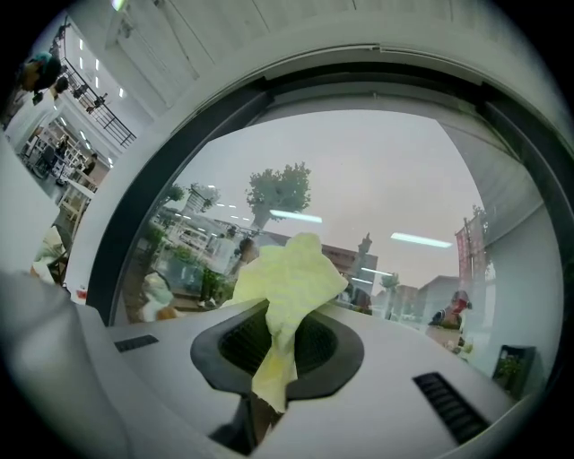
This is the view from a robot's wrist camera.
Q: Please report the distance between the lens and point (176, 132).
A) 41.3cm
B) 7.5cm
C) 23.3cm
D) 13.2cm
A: A)
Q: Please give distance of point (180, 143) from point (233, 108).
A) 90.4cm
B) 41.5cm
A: B)
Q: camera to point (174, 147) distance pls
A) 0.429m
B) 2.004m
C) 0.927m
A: A)
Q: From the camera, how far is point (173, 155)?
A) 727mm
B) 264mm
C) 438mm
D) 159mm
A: C)
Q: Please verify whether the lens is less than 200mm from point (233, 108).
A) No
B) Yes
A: A)
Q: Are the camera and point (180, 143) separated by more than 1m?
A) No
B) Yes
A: A)
